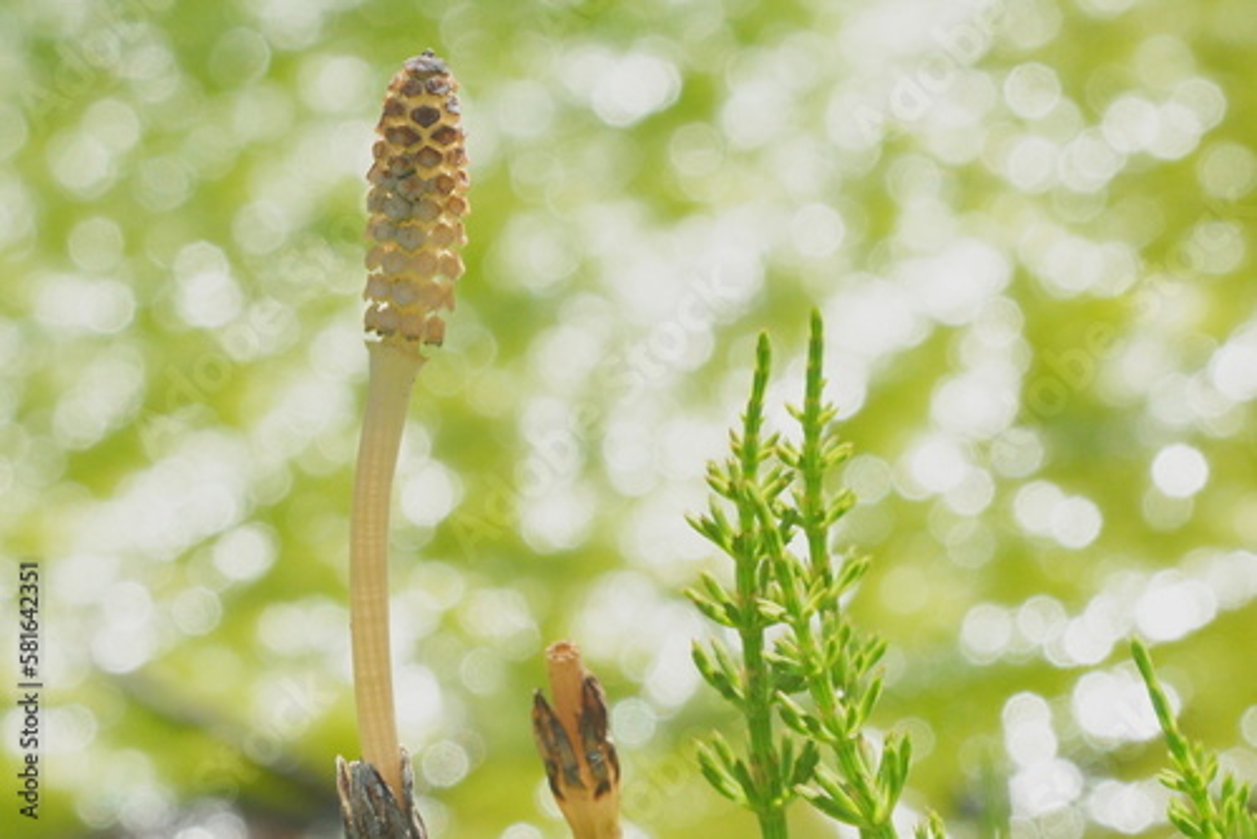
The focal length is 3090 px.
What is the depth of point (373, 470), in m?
0.302
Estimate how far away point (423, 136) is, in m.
0.289
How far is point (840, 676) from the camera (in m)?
0.296
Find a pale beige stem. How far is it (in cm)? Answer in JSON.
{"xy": [375, 553], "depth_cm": 29.7}
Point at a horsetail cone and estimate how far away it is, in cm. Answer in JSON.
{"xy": [416, 207], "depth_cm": 28.9}
